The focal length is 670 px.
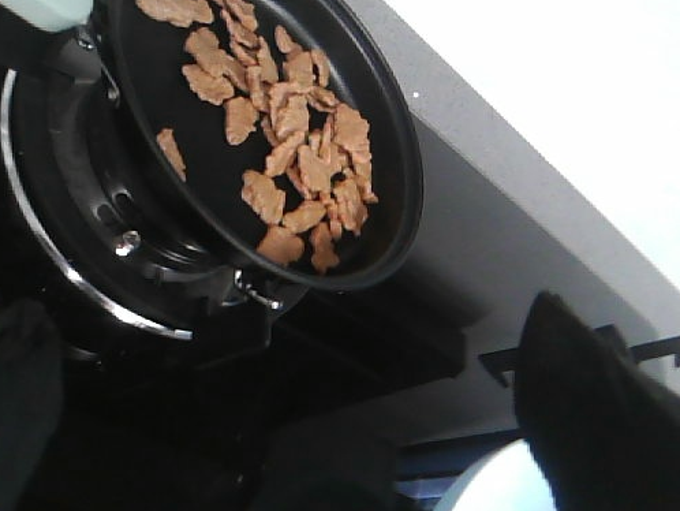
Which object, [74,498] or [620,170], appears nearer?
[74,498]

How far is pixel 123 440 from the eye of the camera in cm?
26.5

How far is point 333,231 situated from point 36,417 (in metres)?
0.20

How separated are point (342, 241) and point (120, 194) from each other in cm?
9.5

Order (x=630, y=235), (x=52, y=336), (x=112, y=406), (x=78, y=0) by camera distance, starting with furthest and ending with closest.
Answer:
(x=630, y=235) → (x=112, y=406) → (x=78, y=0) → (x=52, y=336)

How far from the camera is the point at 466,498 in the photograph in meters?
0.31

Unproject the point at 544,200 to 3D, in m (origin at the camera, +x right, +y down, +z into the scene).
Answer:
(0.195, -0.054, 0.651)

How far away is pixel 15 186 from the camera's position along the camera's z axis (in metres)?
0.26

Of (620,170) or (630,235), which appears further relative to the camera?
(630,235)

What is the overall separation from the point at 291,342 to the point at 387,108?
12.9 cm

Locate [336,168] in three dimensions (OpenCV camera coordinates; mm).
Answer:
(-1, -39, 296)

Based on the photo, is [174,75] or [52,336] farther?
[174,75]

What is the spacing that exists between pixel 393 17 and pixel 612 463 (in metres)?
0.52

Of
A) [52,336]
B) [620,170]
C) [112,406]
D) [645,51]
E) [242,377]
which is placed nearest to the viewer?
[52,336]

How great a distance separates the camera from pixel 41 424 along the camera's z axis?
0.09 metres

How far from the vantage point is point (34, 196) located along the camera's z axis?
255 millimetres

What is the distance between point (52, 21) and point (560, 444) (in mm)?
165

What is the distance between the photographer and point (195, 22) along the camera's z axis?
274 millimetres

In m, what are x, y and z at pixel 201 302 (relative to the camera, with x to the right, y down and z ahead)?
(-0.061, 0.021, 0.295)

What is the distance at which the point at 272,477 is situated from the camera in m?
0.31

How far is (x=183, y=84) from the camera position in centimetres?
25.6

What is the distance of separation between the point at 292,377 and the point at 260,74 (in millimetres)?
152

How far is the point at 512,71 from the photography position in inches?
23.73
